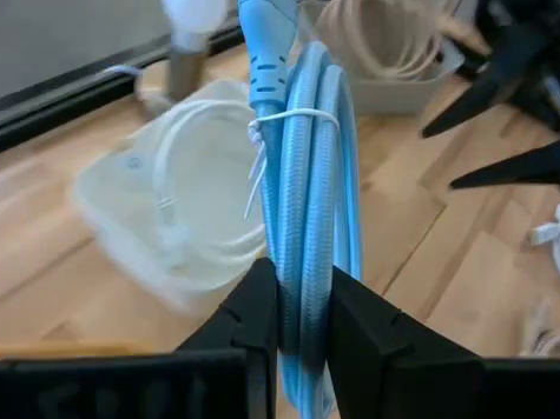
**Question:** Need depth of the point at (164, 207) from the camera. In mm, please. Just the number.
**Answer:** 291

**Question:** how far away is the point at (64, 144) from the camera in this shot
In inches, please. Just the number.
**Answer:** 15.0

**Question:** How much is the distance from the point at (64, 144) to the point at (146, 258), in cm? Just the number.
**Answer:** 19.0

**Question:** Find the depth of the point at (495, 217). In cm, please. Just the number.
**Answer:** 44.7

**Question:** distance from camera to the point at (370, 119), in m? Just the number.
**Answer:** 0.508

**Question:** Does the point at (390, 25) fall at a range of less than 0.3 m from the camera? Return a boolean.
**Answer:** false

